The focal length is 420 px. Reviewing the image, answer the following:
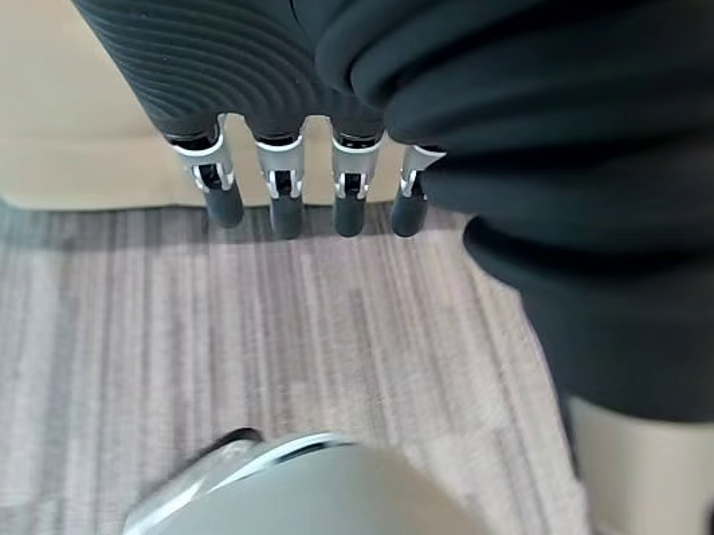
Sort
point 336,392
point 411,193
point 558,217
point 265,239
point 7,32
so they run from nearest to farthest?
point 558,217, point 411,193, point 7,32, point 336,392, point 265,239

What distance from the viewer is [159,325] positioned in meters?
0.570

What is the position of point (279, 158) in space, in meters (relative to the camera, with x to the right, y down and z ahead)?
(-0.026, -0.036, 0.141)

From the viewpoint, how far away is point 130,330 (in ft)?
1.832

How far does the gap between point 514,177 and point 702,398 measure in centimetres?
4.8

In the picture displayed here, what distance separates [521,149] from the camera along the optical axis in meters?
0.067

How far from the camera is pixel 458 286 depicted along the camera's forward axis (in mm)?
697

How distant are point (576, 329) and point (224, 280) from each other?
1.964 feet

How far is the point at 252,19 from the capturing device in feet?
0.246

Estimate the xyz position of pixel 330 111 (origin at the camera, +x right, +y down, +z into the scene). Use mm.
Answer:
(-6, -36, 101)

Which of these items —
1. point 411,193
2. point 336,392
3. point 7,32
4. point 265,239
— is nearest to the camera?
point 411,193

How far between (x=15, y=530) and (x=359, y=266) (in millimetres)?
542

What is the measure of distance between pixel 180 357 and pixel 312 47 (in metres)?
0.553

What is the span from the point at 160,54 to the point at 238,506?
170 millimetres

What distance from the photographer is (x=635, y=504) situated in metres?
0.089

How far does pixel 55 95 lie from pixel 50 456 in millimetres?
409

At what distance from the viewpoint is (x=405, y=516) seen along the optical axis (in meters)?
0.161

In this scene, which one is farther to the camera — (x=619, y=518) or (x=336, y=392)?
(x=336, y=392)

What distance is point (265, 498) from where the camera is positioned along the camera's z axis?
17.3 cm

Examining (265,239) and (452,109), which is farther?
(265,239)

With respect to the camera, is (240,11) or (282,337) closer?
(240,11)

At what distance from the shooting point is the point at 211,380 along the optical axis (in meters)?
0.546

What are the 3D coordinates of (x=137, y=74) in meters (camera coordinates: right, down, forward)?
(-0.046, -0.040, 0.089)
